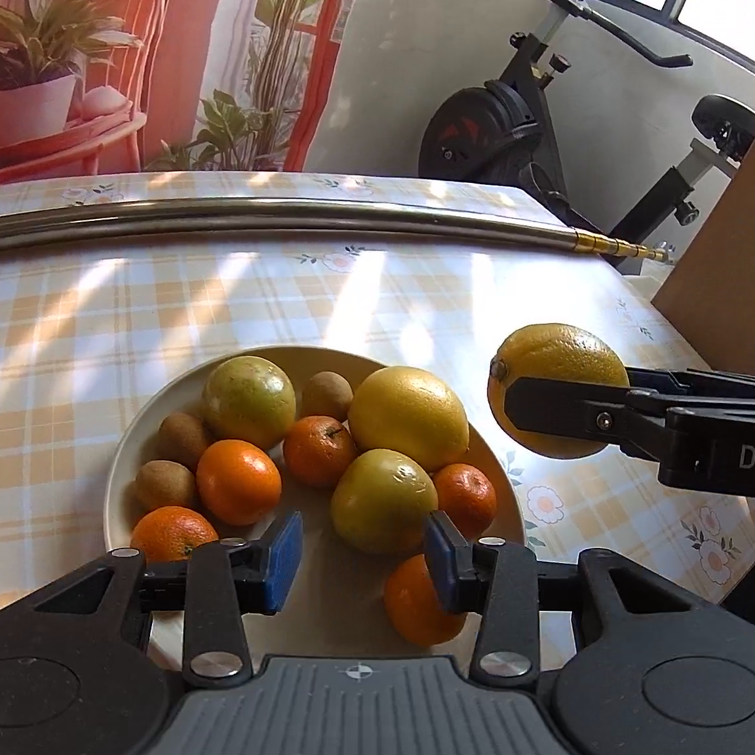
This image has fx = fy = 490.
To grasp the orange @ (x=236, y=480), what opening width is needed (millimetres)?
38 mm

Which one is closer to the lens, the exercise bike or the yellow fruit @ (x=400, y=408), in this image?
the yellow fruit

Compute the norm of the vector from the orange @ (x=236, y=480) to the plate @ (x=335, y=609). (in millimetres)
71 mm

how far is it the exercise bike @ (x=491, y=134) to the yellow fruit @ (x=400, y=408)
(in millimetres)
1254 mm

